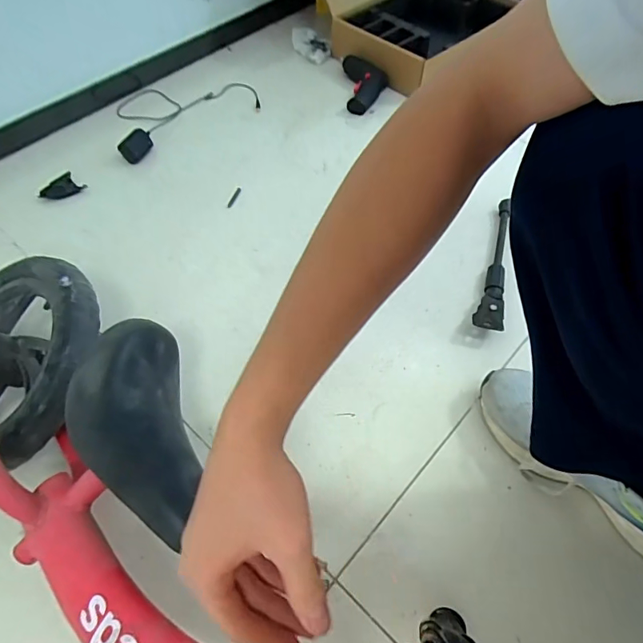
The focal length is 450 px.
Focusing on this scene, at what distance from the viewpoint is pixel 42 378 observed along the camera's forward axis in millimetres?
465

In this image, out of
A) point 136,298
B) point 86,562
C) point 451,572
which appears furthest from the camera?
point 136,298

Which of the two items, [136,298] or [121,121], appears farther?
[121,121]

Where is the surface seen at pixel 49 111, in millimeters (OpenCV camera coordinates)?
(-574, -444, 958)

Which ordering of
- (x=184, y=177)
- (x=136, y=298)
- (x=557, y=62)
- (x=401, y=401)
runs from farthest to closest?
(x=184, y=177), (x=136, y=298), (x=401, y=401), (x=557, y=62)

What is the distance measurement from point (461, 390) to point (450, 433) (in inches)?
2.49

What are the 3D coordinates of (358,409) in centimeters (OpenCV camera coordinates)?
(4.8, 11.4, 58.6)

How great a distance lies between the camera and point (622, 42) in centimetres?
17.3

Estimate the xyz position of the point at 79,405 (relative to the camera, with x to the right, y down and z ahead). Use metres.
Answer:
(-0.211, 0.074, 0.396)

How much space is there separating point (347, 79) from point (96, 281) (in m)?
0.672

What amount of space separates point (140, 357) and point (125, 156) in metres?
0.556

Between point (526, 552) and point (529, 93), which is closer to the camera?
point (529, 93)

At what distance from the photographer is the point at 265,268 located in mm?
715

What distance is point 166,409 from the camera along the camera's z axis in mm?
430

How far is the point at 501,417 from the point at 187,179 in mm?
647

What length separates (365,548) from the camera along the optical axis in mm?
498

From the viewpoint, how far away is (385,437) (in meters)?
0.569

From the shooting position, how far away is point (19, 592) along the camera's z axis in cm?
47.0

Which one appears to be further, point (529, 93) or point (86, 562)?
point (86, 562)

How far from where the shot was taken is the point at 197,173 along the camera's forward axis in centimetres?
81.8

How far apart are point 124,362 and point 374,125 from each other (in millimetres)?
724

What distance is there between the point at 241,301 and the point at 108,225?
0.895 feet

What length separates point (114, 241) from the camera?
73.0cm
